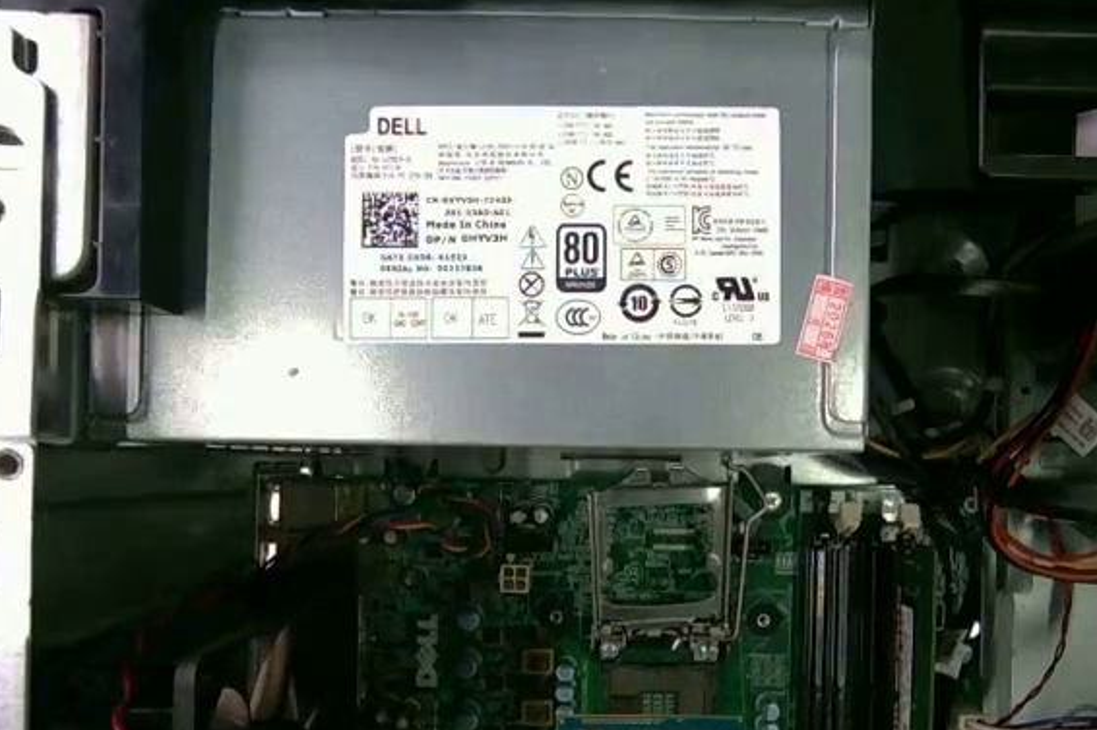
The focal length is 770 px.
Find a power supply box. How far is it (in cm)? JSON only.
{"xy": [551, 227], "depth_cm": 13.6}
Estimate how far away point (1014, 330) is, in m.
0.279
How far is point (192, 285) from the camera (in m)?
0.135
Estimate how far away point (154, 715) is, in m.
0.136
